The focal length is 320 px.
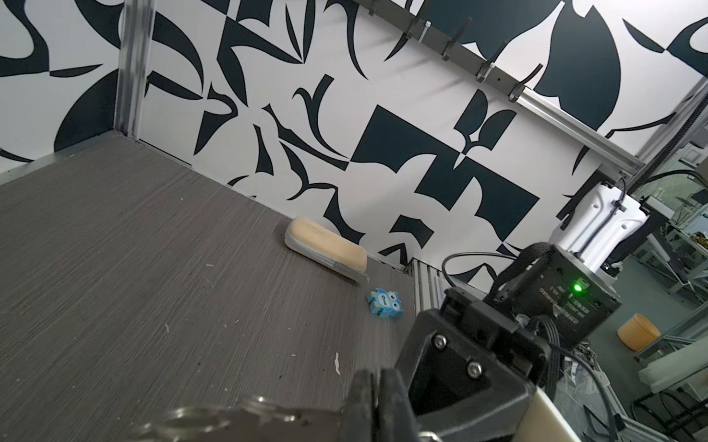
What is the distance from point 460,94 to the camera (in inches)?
24.57

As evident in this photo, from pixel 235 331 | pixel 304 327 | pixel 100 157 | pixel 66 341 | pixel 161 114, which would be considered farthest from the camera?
pixel 161 114

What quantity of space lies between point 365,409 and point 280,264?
56.7 centimetres

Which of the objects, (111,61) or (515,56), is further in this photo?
(111,61)

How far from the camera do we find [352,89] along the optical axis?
0.648 meters

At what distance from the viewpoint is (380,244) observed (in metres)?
0.828

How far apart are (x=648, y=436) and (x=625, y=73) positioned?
0.724m

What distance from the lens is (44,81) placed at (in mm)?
533

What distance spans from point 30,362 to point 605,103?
0.939m

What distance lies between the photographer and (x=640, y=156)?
630 mm

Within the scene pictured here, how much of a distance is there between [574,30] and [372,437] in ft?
2.369

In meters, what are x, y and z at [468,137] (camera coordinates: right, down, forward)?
(0.247, -0.168, 0.665)

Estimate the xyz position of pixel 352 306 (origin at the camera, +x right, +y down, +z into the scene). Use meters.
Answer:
(0.000, 0.151, 0.625)

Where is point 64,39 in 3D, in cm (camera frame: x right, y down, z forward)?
(-46.1, -27.2, 53.1)

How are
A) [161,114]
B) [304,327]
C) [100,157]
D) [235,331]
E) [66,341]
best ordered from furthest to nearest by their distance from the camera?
[161,114], [100,157], [304,327], [235,331], [66,341]

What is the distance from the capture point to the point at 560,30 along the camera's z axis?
0.549m

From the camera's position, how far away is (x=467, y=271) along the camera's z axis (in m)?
0.836

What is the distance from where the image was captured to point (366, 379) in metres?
0.086

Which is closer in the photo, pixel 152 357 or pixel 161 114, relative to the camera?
pixel 152 357

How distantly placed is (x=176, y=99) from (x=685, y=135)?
102.8cm

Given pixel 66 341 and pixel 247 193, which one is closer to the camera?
pixel 66 341

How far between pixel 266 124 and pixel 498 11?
50.2cm

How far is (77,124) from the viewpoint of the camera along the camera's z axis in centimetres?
62.7
